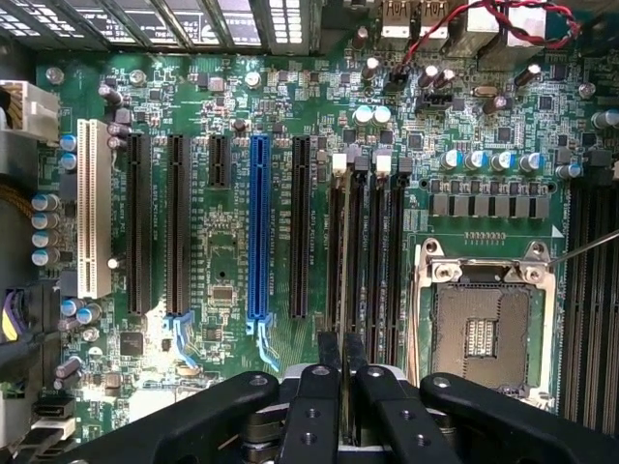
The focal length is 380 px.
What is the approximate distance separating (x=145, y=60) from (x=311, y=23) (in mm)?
88

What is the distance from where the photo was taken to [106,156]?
0.184m

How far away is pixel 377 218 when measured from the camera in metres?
0.190

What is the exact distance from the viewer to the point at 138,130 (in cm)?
19.0

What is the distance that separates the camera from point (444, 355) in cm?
19.6

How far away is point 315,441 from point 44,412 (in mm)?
182

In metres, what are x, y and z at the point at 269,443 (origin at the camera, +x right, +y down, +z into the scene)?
(-0.010, 0.054, 0.098)

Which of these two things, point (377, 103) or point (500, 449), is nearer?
point (500, 449)

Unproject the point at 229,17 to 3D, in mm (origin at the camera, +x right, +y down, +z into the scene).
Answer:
(-39, -108, 187)

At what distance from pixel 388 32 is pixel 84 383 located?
23.0 centimetres

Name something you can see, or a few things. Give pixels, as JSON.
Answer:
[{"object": "ram", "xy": [343, 260]}]

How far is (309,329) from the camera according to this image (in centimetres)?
19.6

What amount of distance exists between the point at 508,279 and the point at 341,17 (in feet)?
0.505

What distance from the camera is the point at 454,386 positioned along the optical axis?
0.334ft

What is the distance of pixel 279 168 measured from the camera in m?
0.192

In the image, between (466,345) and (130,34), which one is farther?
(466,345)

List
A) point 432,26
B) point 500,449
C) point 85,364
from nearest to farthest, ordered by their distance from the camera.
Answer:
point 500,449 → point 432,26 → point 85,364

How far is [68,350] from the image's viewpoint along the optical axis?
0.195 meters
